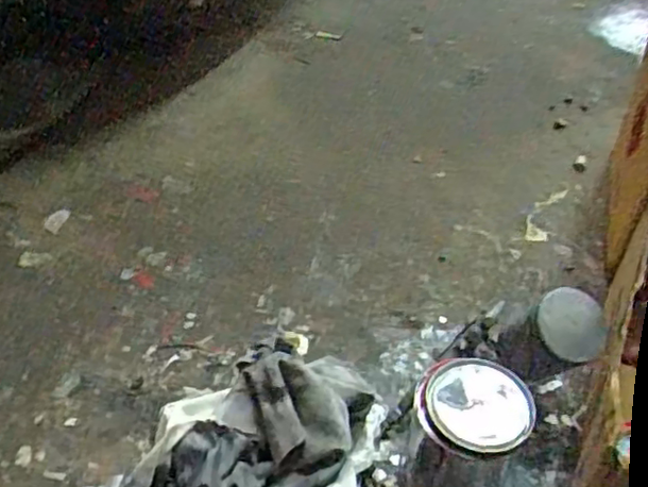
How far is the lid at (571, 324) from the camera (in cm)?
69.0
